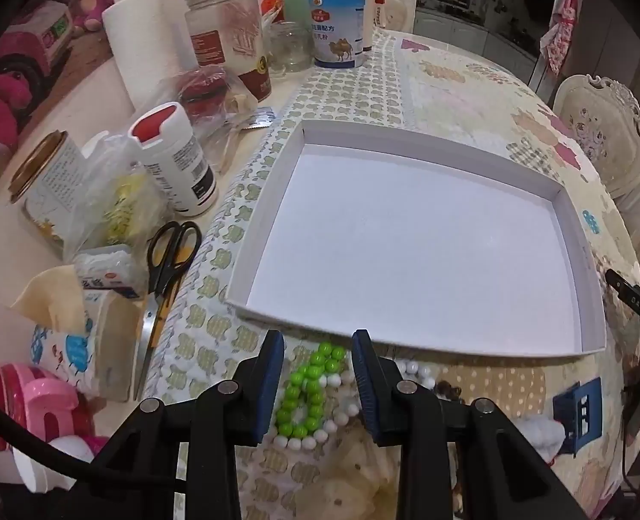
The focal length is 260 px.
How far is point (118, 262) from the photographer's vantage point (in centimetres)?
17.0

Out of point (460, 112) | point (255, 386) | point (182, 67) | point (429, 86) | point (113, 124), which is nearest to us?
point (255, 386)

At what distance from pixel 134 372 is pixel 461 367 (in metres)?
0.262

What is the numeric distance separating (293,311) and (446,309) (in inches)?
4.59

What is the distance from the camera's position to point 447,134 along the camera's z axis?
29.6cm

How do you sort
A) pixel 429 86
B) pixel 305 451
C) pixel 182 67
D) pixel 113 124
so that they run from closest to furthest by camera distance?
pixel 305 451 < pixel 113 124 < pixel 182 67 < pixel 429 86

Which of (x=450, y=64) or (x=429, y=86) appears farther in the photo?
(x=450, y=64)

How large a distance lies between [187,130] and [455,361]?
278 millimetres

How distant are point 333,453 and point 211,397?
12.1cm

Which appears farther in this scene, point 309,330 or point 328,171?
point 328,171

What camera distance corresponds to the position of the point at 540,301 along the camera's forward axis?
18.0cm

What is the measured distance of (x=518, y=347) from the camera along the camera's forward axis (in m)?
0.164

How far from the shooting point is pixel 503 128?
12.54 inches

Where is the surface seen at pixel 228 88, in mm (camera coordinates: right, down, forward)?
(-110, -211, 258)

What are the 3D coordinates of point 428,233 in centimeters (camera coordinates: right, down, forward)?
(9.5, -2.4, 21.7)

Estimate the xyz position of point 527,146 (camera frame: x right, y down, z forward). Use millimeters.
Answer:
(336, -188, 299)

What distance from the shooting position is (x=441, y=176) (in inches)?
9.89

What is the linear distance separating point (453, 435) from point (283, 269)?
16.8 cm

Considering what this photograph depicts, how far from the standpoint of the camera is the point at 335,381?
16.0cm

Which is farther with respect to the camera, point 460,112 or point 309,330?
point 460,112

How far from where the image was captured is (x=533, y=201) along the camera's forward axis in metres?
0.239

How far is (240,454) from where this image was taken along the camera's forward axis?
14.0 cm

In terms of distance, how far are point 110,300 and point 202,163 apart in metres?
0.145
